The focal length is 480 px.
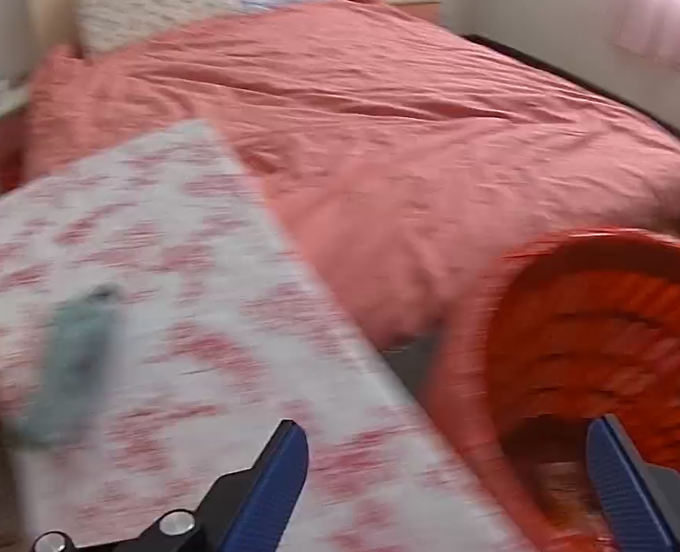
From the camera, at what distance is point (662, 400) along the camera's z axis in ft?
1.14

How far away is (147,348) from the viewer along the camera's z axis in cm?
24.5

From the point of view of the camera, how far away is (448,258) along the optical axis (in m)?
0.66

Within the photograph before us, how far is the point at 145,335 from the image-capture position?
252 mm

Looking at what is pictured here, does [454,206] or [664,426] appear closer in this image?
[664,426]

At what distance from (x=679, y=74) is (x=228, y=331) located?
2.53 metres

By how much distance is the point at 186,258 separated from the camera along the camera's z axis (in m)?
0.30

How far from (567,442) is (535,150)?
63.3cm

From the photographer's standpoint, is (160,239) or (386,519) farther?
(160,239)

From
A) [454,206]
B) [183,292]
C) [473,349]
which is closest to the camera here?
[473,349]

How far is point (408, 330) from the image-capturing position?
0.61 m

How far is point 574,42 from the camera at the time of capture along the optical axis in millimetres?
2278

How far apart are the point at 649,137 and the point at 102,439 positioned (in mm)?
1200

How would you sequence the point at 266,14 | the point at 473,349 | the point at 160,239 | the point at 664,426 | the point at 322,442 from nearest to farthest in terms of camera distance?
the point at 322,442 → the point at 473,349 → the point at 160,239 → the point at 664,426 → the point at 266,14

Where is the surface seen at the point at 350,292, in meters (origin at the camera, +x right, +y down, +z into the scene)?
(0.013, 0.021, 0.617)

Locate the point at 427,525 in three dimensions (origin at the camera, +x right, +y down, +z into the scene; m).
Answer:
(0.031, 0.099, 0.170)

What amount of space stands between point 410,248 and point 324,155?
1.051 feet

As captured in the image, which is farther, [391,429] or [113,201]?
[113,201]

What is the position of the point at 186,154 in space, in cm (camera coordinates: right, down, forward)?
(-13.8, -10.5, 39.8)

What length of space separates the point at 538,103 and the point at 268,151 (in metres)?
0.66

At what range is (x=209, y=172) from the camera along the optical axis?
37.0 cm

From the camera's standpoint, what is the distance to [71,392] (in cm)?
20.6

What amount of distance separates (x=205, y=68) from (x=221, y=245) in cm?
125.2
